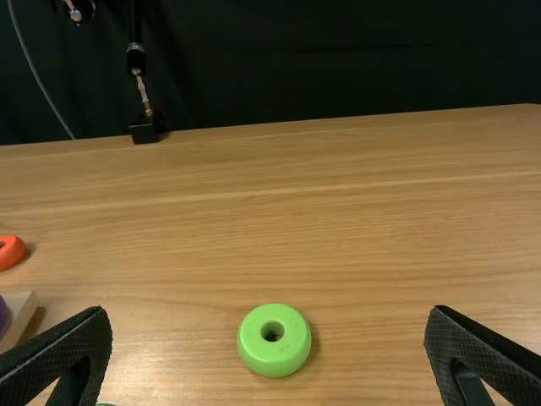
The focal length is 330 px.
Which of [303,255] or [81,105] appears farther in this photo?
[81,105]

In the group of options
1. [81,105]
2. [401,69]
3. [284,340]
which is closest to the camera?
[284,340]

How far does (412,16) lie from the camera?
0.59m

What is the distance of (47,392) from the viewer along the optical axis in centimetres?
23.3

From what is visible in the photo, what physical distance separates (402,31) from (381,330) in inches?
22.59

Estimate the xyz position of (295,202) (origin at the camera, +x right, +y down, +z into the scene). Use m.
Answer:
(0.037, -0.003, 0.398)

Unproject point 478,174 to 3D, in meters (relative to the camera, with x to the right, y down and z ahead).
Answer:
(0.270, -0.038, 0.412)

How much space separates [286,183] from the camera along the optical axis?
433 millimetres

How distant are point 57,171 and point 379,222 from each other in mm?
496

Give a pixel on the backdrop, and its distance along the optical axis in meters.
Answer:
(339, 64), 0.645 meters

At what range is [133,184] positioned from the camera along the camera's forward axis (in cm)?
46.7

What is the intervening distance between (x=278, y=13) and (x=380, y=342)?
0.59m

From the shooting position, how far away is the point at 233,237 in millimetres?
355

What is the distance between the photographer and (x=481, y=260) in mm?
298

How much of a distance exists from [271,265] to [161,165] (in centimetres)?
28.1

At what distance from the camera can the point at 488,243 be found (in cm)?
31.4

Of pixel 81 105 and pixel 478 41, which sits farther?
pixel 81 105

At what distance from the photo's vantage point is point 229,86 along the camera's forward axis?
684 millimetres
